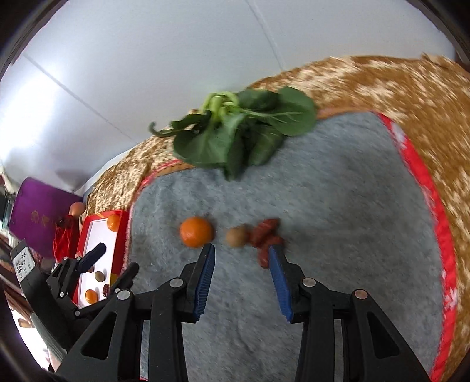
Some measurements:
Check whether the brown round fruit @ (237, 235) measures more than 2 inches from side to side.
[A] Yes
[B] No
[B] No
